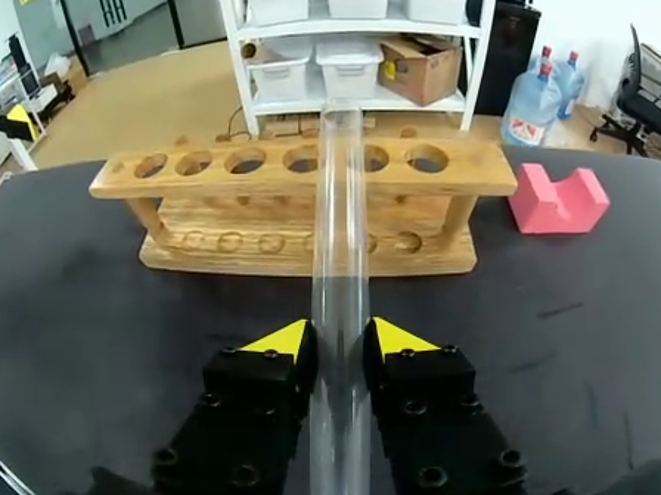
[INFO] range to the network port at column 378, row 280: Not in view.
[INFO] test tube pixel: column 338, row 212
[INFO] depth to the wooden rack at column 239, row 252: 20.1cm.
